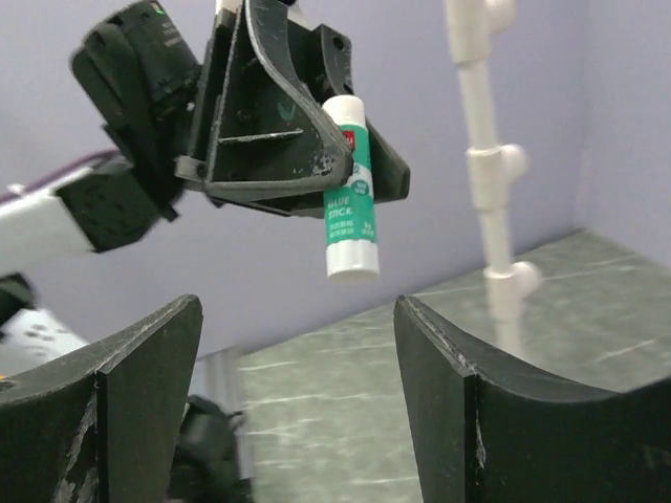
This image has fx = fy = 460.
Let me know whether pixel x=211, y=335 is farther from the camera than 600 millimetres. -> yes
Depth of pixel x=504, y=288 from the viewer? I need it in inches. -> 20.7
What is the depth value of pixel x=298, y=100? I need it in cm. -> 18.5
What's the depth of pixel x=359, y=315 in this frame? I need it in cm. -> 82.3
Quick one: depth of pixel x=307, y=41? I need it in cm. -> 23.8
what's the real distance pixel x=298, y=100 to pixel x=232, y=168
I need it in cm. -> 4.9
